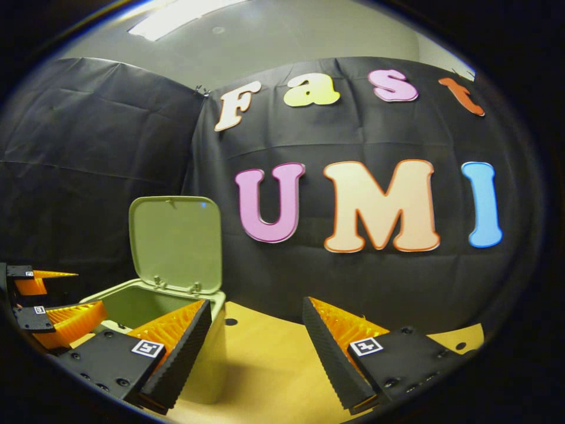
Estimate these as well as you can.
Guess how far the surface at <264, 248> is from the lens. Round it. Answer in a sentence.
Seen from the camera, the surface at <264, 248> lies at a depth of 68 centimeters.
Please compute the straight-line distance between the surface at <196, 186> and the surface at <255, 247>. Round it. Answer in a sentence.
Going straight from the surface at <196, 186> to the surface at <255, 247> covers 48 centimeters.
How much more distant from the viewpoint is the surface at <109, 264> than the surface at <392, 249>? Round it. Answer in a sentence.
With the surface at <392, 249> set to zero depth, the surface at <109, 264> sits at 16 centimeters.
the depth at the surface at <355, 223>? Round it. Answer in a sentence.
From where the picture was taken, the surface at <355, 223> is about 53 centimeters away.
What's nearer the camera in this picture, the surface at <293, 261> or the surface at <196, 186>? Answer in a sentence.
In this photo, of the surface at <293, 261> and the surface at <196, 186>, the one closer to the camera is the surface at <293, 261>.
Work out how far the surface at <255, 247> is from the camera's viewpoint. Round it. Answer in a sentence.
The distance between the lens and the surface at <255, 247> is 70 centimeters.
